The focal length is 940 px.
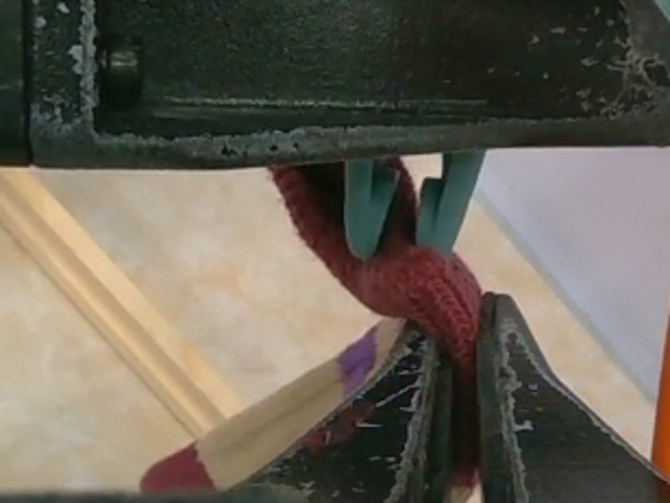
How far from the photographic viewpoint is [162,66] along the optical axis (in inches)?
3.84

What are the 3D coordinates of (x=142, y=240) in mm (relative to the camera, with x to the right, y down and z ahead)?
(-114, -8, 600)

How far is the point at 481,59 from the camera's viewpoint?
0.109 metres

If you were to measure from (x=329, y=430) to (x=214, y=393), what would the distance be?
42.5 cm

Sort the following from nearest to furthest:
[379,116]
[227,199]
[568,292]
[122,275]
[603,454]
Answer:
[603,454] < [379,116] < [122,275] < [227,199] < [568,292]

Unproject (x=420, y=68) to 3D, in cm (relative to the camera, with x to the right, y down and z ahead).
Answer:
(1.0, -2.1, 10.7)

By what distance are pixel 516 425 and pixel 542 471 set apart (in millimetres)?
11

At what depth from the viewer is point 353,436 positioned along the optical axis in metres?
0.091

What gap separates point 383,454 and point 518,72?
5.0 centimetres

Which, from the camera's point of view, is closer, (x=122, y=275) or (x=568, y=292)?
(x=122, y=275)

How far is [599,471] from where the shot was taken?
0.261 ft

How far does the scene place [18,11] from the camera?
0.084 metres

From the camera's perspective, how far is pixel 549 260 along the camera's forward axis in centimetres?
69.9

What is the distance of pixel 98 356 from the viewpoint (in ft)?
1.796

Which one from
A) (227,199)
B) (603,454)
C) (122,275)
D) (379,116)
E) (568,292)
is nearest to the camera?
(603,454)

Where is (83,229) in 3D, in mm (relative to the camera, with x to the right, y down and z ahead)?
(-133, -13, 538)

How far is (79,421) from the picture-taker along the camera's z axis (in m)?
0.523

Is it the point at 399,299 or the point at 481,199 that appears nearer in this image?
the point at 399,299

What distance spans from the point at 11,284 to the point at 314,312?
0.566 feet

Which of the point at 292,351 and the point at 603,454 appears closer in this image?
the point at 603,454

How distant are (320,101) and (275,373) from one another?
47.9 centimetres

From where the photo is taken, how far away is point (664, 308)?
64.5 cm

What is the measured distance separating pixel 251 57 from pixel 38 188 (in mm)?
472
